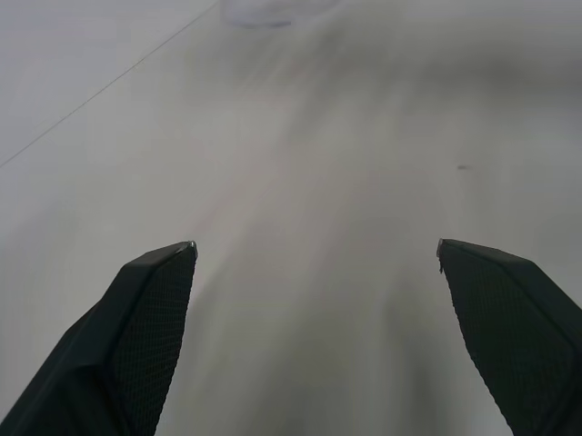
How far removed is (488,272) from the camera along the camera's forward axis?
0.259 ft

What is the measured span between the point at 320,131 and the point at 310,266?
0.331 ft

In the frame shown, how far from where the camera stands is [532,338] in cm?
6.4

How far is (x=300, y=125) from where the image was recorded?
0.23 metres

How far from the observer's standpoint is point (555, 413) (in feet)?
0.20

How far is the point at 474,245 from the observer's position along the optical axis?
0.09 meters

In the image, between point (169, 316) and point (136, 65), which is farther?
point (136, 65)

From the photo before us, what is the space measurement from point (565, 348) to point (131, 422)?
0.245 feet

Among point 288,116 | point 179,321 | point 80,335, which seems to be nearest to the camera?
point 80,335

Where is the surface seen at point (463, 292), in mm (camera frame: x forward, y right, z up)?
(90, 43, -18)

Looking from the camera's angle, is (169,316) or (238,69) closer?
(169,316)

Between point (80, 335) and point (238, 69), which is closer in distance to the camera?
point (80, 335)

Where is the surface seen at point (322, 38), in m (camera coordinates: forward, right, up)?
(0.285, 0.024, 0.145)

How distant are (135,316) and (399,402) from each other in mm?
87

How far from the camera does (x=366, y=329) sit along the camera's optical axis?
0.14 m

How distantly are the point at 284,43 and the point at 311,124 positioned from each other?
0.10 meters

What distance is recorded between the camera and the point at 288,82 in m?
0.26

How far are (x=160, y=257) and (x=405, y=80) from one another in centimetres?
22.2

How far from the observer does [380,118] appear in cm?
22.7

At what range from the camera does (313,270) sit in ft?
0.53

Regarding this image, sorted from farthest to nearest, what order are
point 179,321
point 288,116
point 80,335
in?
point 288,116, point 179,321, point 80,335

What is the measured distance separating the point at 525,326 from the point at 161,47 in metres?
0.33

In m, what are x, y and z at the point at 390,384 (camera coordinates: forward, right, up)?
(0.117, 0.033, -0.054)
